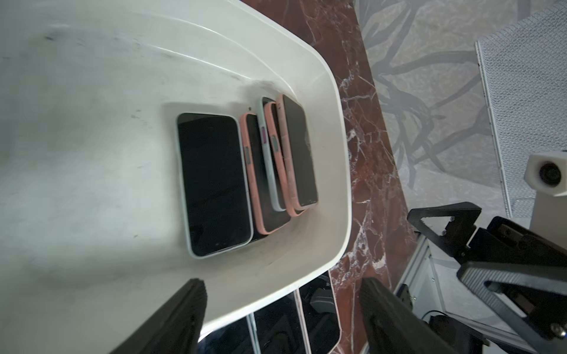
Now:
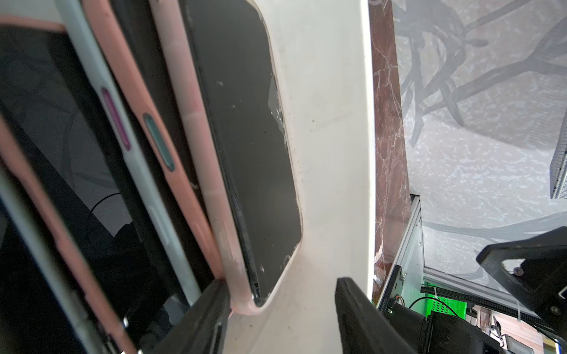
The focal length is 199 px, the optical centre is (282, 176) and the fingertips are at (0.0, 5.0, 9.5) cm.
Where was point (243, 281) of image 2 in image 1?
[294, 189]
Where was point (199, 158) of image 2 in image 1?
[284, 148]
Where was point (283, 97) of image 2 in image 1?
[309, 138]
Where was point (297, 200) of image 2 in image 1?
[315, 182]
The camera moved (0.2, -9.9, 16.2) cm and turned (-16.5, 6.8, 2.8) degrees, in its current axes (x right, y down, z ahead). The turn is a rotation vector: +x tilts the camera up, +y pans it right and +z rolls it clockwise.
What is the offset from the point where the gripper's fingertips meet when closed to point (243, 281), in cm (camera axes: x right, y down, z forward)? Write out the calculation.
Same point in image 1: (294, 189)
Lens distortion: small
Without the rotation = (294, 189) rotated by (16.5, -6.8, -2.8) degrees = (269, 131)
Parallax in y = 131 - 281 = -150 px
Pixels from centre = 131 - 176 = -45 px
Depth = (focal length * move down - pixels from centre * move ahead) / parallax = (199 * (-9.9) - (-45) * 16.2) / (-150) = (-1970.1 - (-729)) / (-150) = -1241.1 / (-150) = 8.3 cm
Right of the camera ≈ -1.6 cm
Down from the camera ≈ 4.1 cm
Offset = (right, down, depth) - fingertips = (-1.6, 4.1, 8.3) - (0.0, 5.0, 9.5) = (-1.6, -0.9, -1.2) cm
Between the fingers? maybe
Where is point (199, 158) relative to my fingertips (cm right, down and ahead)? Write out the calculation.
Same point in image 1: (284, 148)
Lens distortion: small, but non-square pixels can throw off triangulation
Depth by eye ≈ 7.8 cm
Right of the camera = (x - centre x) * depth / focal length = (199 - 282) * 7.8 / 199 = -3.3 cm
Down from the camera = (y - centre y) * depth / focal length = (158 - 176) * 7.8 / 199 = -0.7 cm
Offset = (right, down, depth) - fingertips = (-3.3, -0.7, 7.8) - (0.0, 5.0, 9.5) = (-3.3, -5.7, -1.7) cm
Between the fingers? no
